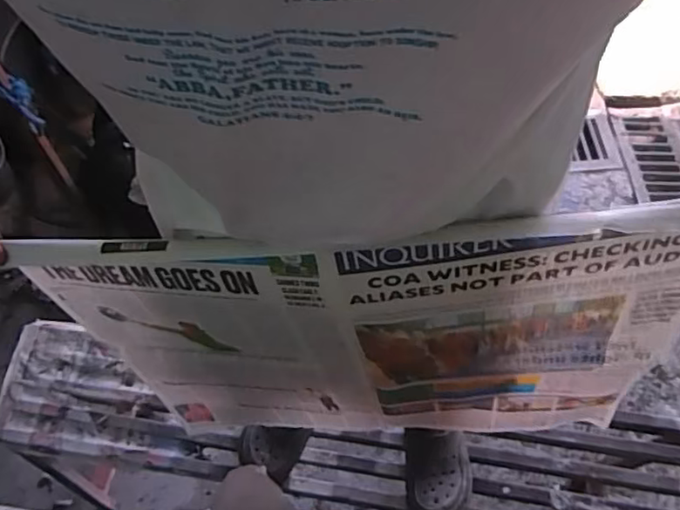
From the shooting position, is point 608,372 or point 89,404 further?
point 89,404

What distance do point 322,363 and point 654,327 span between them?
1.086 ft

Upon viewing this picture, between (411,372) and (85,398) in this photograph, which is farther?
(85,398)

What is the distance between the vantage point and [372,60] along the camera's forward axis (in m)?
0.240

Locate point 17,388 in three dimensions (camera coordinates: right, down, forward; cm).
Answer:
(-66.5, 27.6, 119.4)

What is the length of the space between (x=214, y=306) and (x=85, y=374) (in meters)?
0.806

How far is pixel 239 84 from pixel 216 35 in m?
0.026

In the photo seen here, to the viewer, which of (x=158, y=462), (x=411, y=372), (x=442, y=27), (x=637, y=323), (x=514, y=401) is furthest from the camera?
(x=158, y=462)

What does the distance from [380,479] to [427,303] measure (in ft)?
2.243

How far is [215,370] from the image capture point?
2.381ft

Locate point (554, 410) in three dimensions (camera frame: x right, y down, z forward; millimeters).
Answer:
(283, 205, 785)

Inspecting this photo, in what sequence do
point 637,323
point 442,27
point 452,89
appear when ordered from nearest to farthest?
point 442,27 < point 452,89 < point 637,323

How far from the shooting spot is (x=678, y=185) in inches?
89.77

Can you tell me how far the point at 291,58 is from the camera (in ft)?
0.794

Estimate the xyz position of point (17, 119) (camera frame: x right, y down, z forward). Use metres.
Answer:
(-1.254, -0.523, 2.281)

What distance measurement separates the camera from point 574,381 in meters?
0.712

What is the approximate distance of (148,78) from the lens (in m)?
0.260

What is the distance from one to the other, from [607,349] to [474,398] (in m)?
0.218

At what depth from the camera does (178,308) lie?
0.578 m

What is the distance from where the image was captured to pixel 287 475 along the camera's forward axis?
108.8cm

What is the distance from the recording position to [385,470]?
43.24 inches

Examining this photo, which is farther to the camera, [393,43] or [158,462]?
[158,462]

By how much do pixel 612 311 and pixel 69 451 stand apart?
3.373 feet
